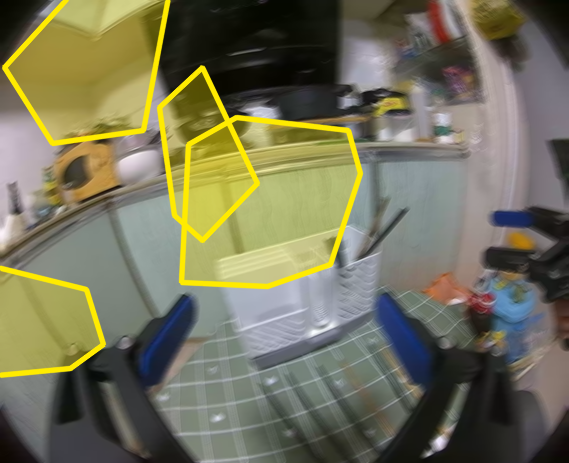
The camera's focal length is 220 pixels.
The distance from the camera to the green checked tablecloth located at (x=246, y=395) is 10.8 inches.
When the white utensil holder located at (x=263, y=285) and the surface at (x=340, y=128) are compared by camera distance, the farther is the surface at (x=340, y=128).
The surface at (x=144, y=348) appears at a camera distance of 2.4 inches.
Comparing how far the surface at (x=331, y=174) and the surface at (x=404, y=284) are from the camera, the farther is the surface at (x=404, y=284).
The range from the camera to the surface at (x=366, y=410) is 8.7 inches.
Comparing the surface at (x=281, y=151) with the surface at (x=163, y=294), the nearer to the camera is the surface at (x=281, y=151).
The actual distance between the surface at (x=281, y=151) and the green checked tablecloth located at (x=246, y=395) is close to 23.0 inches.
